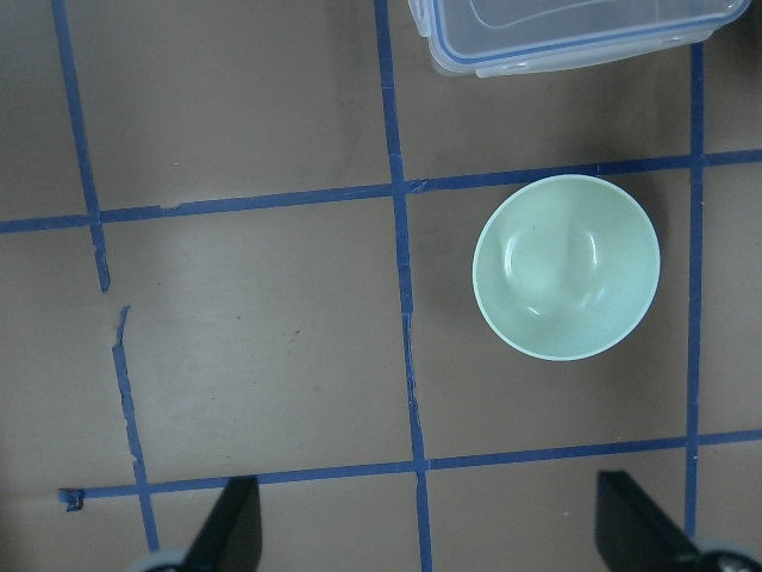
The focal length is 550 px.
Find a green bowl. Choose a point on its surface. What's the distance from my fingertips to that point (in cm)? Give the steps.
Where the fingertips would meet: at (424, 485), depth: about 16.0 cm
Green bowl: at (567, 253), depth: about 44.7 cm
Forward = object depth - fingertip depth = 44.7 - 16.0 = 28.7 cm
Right of the fingertips: about 13.7 cm
Down from the fingertips: about -8.4 cm
Straight-line distance = sqrt(forward^2 + right^2 + down^2) = sqrt(28.7^2 + 13.7^2 + (-8.4)^2) = 32.9 cm
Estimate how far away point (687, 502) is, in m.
0.49
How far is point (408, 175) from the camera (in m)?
0.44
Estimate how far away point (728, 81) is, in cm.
42.6
